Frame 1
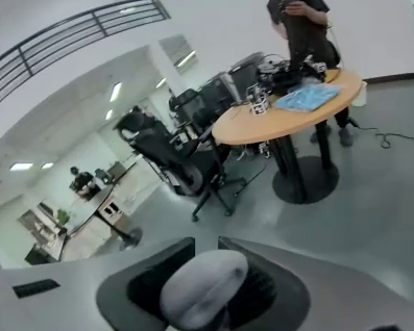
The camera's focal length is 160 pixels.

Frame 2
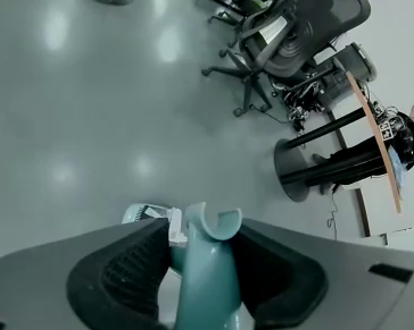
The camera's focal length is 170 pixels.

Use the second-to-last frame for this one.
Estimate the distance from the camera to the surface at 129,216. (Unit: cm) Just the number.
262
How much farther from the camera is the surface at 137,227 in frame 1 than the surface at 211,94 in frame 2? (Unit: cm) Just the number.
101
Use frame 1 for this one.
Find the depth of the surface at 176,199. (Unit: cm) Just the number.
223
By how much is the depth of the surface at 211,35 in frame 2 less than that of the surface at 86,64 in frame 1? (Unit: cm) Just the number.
70
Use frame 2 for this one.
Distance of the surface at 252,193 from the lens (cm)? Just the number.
112
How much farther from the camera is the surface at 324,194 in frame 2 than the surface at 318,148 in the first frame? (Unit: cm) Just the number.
32
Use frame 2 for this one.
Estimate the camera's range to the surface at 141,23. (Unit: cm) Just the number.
99
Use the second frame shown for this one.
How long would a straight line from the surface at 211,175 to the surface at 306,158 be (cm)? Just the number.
127
